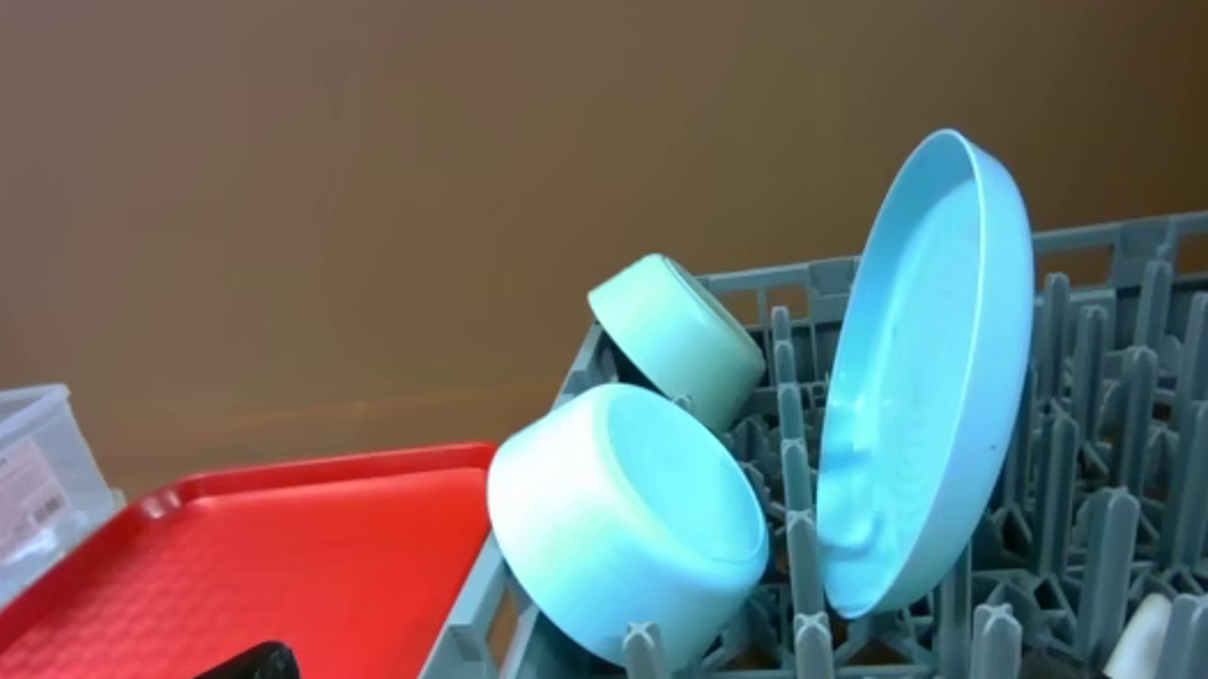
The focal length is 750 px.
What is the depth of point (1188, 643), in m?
0.20
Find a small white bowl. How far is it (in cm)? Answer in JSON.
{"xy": [622, 500], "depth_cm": 25.1}
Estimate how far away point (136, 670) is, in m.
0.39
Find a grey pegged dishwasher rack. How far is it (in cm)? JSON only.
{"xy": [1199, 486], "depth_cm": 29.9}
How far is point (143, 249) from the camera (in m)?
0.64
